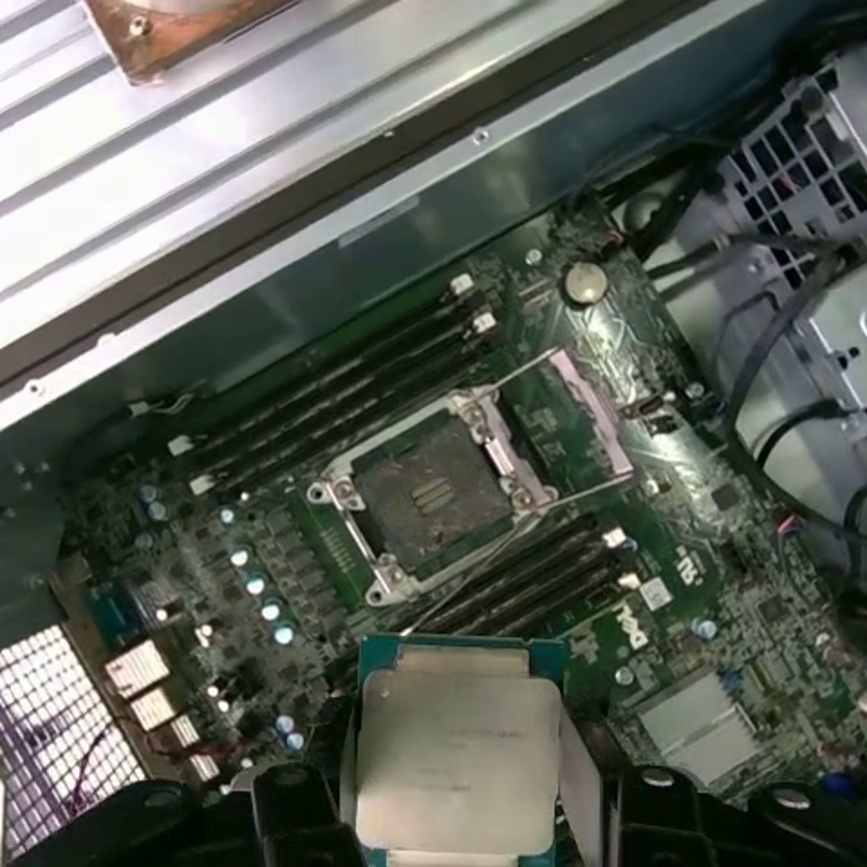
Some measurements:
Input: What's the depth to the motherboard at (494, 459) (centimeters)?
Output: The depth is 33.5 centimeters.
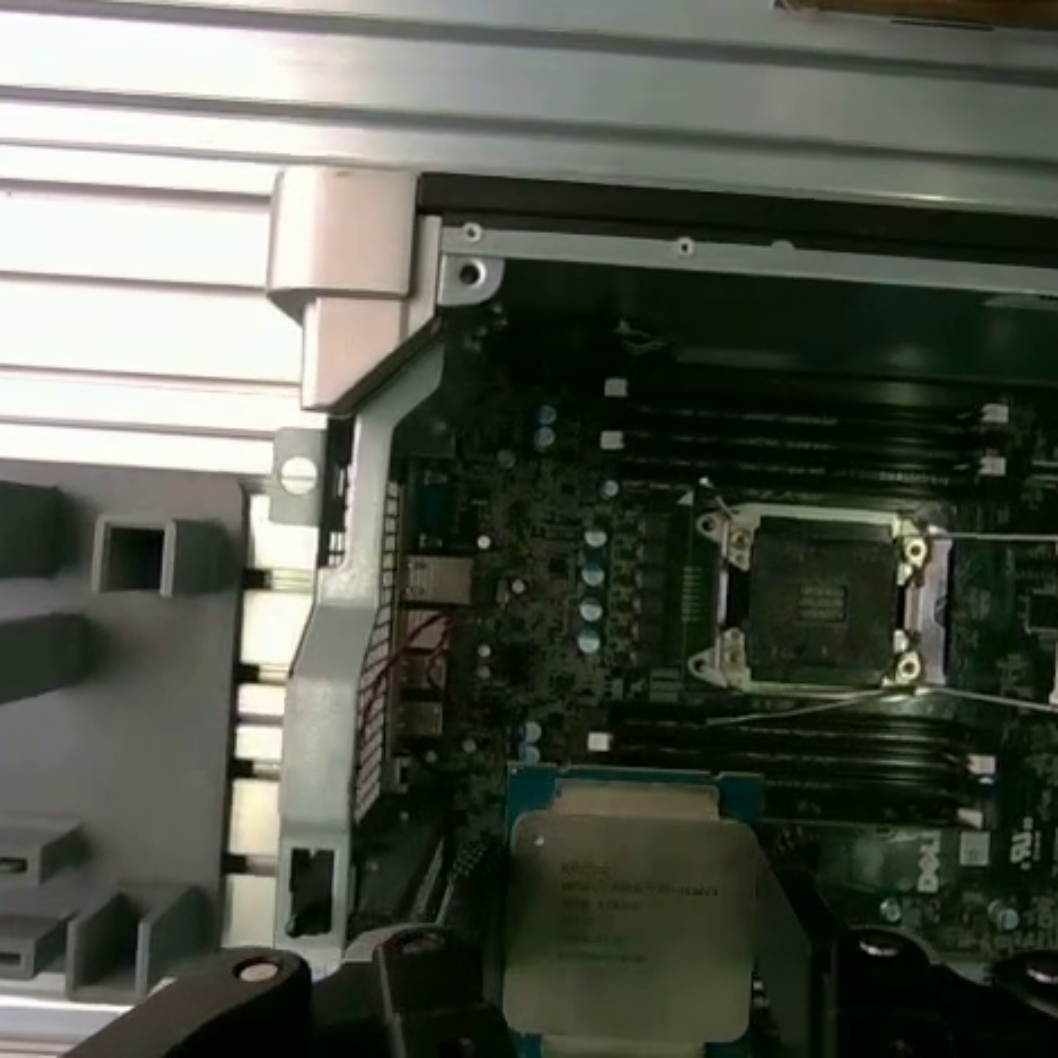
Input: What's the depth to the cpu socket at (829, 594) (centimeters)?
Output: The depth is 35.6 centimeters.
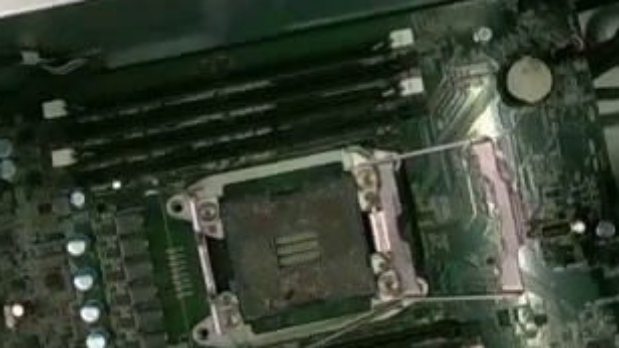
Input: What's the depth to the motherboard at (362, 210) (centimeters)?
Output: The depth is 34.5 centimeters.
